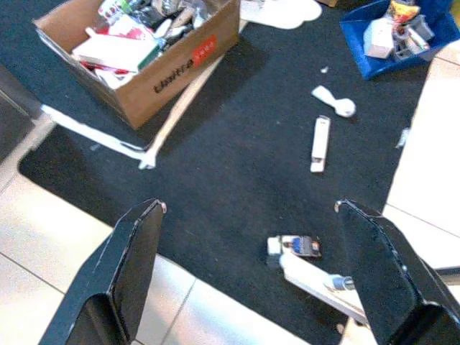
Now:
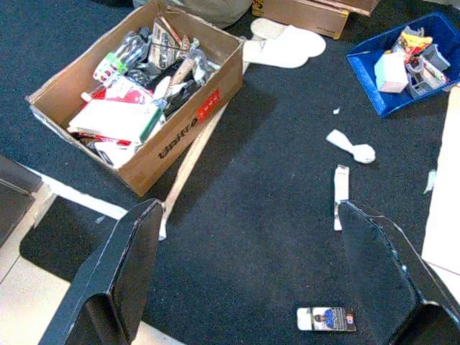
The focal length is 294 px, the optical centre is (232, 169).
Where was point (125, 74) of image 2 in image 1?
[129, 13]
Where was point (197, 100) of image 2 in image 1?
[192, 40]
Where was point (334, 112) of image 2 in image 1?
[322, 71]
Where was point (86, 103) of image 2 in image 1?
[90, 37]
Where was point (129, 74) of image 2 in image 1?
[133, 14]
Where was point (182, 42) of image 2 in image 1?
out of view
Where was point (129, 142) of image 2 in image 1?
[127, 71]
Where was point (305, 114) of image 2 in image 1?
[295, 70]
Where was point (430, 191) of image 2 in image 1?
[402, 146]
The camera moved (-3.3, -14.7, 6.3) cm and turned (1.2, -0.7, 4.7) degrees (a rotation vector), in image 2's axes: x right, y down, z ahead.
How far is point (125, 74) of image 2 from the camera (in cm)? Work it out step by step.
In image 1: (129, 13)
Lens distortion: small
Without the rotation = (129, 13) rotated by (-1.2, 0.7, -4.7) degrees = (122, 30)
Shift in y = 30 - 74 = -44 px
Pixels from centre = 30 - 169 = -139 px
Depth = (focal length * move down - pixels from centre * move ahead) / shift = (294 * (-14.7) - (-139) * 6.3) / (-44) = (-4321.8 - (-875.7)) / (-44) = -3446.1 / (-44) = 78.3 cm
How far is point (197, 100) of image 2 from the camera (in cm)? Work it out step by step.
In image 1: (192, 40)
Lens distortion: small
Without the rotation = (192, 40) rotated by (-1.2, 0.7, -4.7) degrees = (186, 51)
Shift in y = 51 - 100 = -49 px
Pixels from centre = 51 - 169 = -118 px
Depth = (focal length * move down - pixels from centre * move ahead) / shift = (294 * (-14.7) - (-118) * 6.3) / (-49) = (-4321.8 - (-743.4)) / (-49) = -3578.4 / (-49) = 73.0 cm
